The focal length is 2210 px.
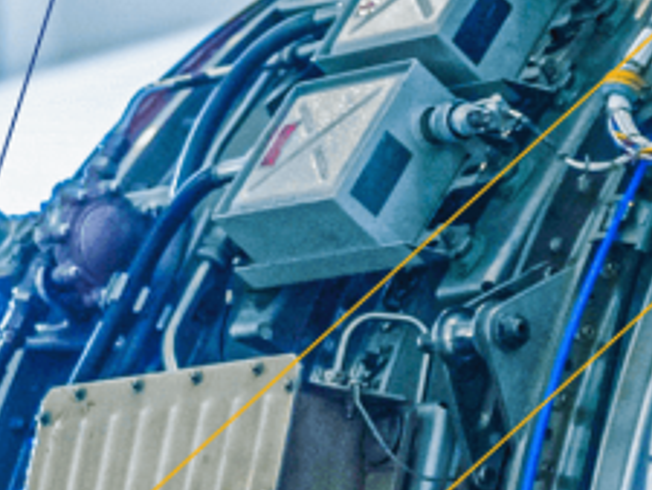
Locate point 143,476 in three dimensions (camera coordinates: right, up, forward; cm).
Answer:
(-29, -37, 349)

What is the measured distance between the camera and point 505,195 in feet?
12.0

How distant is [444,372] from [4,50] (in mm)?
842

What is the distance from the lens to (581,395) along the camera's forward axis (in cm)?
336

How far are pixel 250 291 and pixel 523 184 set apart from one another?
1.63ft

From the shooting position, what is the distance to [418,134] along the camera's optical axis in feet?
11.9

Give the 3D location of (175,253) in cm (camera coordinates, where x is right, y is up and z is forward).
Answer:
(-27, -2, 393)

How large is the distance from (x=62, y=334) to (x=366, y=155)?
744 millimetres

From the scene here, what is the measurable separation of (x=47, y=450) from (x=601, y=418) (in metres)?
0.94

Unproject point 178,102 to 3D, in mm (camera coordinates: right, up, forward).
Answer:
(-281, 268, 4197)

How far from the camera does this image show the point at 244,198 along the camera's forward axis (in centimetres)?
362

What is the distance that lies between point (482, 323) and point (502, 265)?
0.53 feet

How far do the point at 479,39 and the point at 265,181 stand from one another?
0.45 meters

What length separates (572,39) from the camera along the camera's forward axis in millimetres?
3833

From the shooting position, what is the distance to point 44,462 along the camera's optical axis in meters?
3.65

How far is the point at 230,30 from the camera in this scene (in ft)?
14.0

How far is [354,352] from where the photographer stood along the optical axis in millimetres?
3569

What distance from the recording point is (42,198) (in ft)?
12.8
